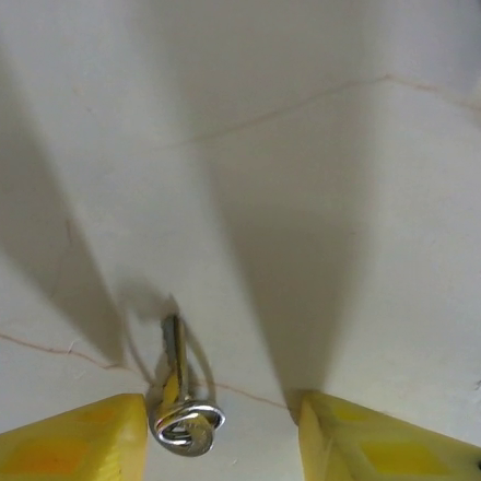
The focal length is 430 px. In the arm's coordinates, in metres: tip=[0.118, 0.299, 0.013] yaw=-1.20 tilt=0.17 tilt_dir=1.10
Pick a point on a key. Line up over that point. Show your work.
Key: pixel (182, 396)
Where the gripper would land: (223, 415)
Error right in the image ≈ -0.009 m
Error up in the image ≈ 0.005 m
Image right, in the arm's axes = (cos(yaw), sin(yaw)) = (cos(-1.20), sin(-1.20)) = (0.362, -0.932)
Image up, in the arm's axes = (-sin(yaw), cos(yaw)) = (0.932, 0.362)
Move = error right × image right + error up × image up = -0.009 × (0.362, -0.932) + 0.005 × (0.932, 0.362) = (0.001, 0.010) m
New position = tip + move = (0.118, 0.299) + (0.001, 0.010) = (0.119, 0.309) m
Length of the move = √(0.001² + 0.010²) = 0.010 m
Lined up before moving (within 0.02 m)? 0.010 < 0.02, so yes
